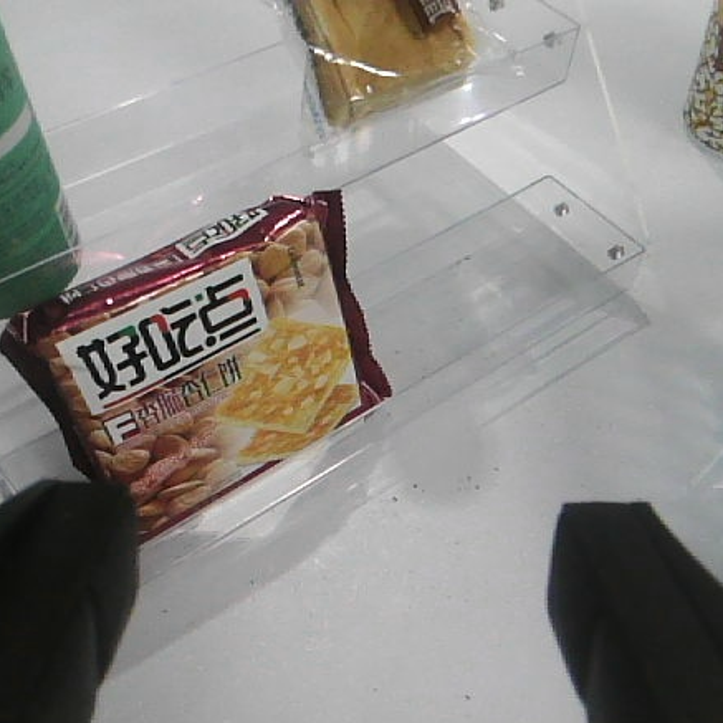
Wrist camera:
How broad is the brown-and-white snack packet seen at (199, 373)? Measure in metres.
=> Approx. 0.134 metres
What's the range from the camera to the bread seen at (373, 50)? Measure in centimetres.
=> Approx. 36.5 centimetres
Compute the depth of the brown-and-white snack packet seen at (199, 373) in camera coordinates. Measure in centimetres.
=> Approx. 33.1 centimetres
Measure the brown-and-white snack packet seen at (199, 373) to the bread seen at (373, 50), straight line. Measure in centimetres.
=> Approx. 16.4 centimetres
